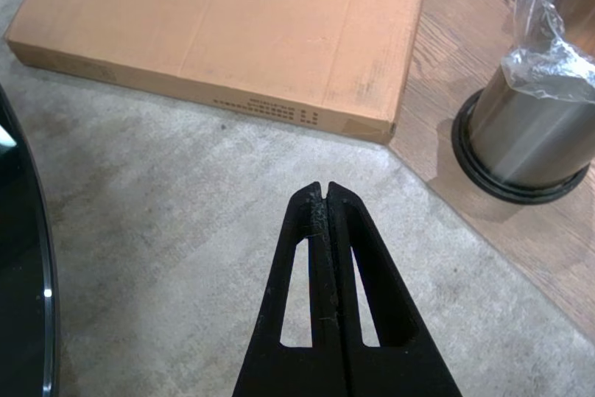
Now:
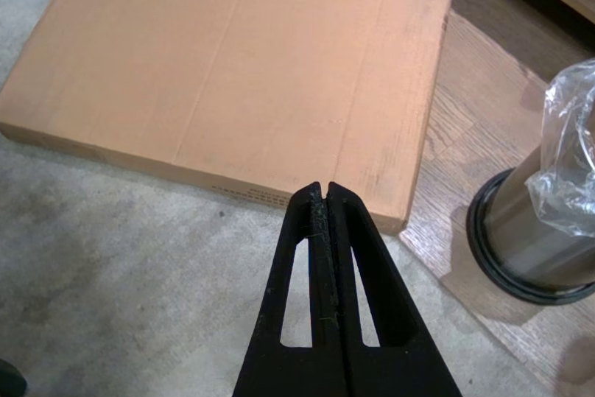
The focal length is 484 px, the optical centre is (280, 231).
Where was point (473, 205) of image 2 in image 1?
[458, 117]
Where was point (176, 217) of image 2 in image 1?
[180, 131]
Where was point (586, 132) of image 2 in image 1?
[551, 6]
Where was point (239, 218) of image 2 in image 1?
[240, 131]
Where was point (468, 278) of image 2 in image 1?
[454, 181]
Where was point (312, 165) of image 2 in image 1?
[307, 76]
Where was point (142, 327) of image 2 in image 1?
[150, 226]
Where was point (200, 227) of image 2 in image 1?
[203, 139]
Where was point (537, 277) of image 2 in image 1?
[519, 177]
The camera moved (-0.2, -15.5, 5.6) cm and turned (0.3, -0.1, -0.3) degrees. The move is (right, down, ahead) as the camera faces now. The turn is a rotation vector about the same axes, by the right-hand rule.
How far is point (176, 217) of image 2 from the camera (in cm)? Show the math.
In image 1: (180, 131)
Lens distortion: small
Corrected for the turn = (180, 131) rotated by (-0.3, 0.1, 0.3) degrees = (182, 133)
Shift in y = 133 - 217 = -84 px
Pixels from centre = 133 - 231 = -98 px
Depth = (focal length * move down - pixels from centre * move ahead) / shift = (484 * (-15.5) - (-98) * 5.6) / (-84) = (-7502 - (-548.8)) / (-84) = -6953.2 / (-84) = 82.8 cm
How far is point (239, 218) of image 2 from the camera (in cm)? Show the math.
In image 1: (240, 131)
Lens distortion: small
Corrected for the turn = (240, 131) rotated by (-0.3, 0.1, 0.3) degrees = (241, 133)
Shift in y = 133 - 218 = -85 px
Pixels from centre = 133 - 231 = -98 px
Depth = (focal length * move down - pixels from centre * move ahead) / shift = (484 * (-15.5) - (-98) * 5.6) / (-85) = (-7502 - (-548.8)) / (-85) = -6953.2 / (-85) = 81.8 cm
